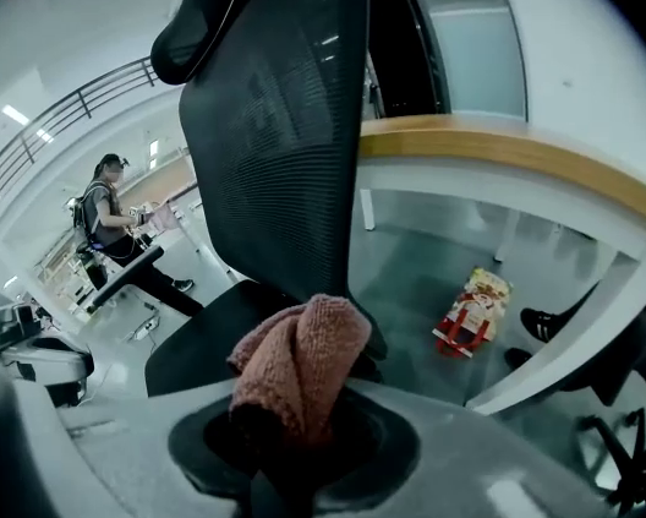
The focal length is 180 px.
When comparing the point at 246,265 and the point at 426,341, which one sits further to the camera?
the point at 426,341

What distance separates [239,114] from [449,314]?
84.8 centimetres

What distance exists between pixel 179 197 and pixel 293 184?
1303 mm

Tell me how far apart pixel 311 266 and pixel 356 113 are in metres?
0.161

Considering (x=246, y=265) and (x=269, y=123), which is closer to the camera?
(x=269, y=123)

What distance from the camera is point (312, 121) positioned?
0.142 meters

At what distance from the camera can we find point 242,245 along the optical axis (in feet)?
1.096

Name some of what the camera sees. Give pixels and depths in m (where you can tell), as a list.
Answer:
- red packet (469, 311): 0.613 m
- pinkish-red cloth (302, 350)
- seat (211, 332): 0.413 m
- person (107, 217)

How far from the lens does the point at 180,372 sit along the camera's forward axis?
0.323m

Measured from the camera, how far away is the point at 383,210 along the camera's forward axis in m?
1.636

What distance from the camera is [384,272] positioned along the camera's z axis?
1053mm

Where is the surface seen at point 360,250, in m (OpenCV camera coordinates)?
(0.252, -0.059, 1.264)

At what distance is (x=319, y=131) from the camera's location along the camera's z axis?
0.142 metres

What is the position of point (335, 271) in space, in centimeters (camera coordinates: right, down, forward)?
(1.4, 1.3, 19.6)

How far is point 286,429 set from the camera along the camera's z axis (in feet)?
0.179

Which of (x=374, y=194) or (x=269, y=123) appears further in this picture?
(x=374, y=194)

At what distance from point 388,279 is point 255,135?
37.68 inches

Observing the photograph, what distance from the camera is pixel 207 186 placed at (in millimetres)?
349
